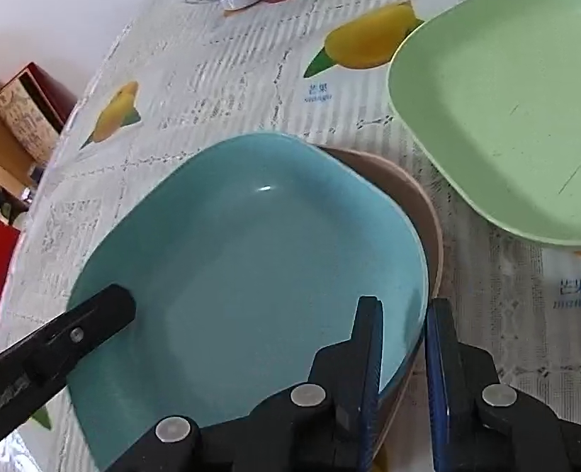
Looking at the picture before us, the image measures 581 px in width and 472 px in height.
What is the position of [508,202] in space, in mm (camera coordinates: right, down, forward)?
(86, -13, 159)

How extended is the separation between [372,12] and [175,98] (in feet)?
0.535

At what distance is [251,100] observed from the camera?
27.1 cm

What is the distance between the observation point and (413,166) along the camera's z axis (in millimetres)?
190

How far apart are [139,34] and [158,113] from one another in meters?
0.192

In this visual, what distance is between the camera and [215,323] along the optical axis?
0.189m

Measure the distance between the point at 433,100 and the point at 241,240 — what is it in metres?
0.111

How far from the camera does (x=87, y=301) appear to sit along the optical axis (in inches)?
6.89

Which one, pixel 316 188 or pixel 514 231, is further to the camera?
pixel 316 188

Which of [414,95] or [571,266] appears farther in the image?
[414,95]

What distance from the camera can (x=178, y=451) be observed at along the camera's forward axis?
0.070 m

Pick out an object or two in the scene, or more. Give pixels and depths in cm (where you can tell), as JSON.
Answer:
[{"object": "green square plate", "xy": [565, 108], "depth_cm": 16.2}, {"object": "pink plate", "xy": [419, 207]}, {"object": "blue plate", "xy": [253, 271], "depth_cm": 19.1}]

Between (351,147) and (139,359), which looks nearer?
(139,359)

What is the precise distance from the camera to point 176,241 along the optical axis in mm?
209

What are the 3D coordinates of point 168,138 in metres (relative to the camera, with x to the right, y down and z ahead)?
(-0.090, -0.067, 0.300)

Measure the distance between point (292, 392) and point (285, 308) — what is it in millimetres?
94

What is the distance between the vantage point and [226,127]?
0.270m

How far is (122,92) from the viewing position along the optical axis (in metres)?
0.383
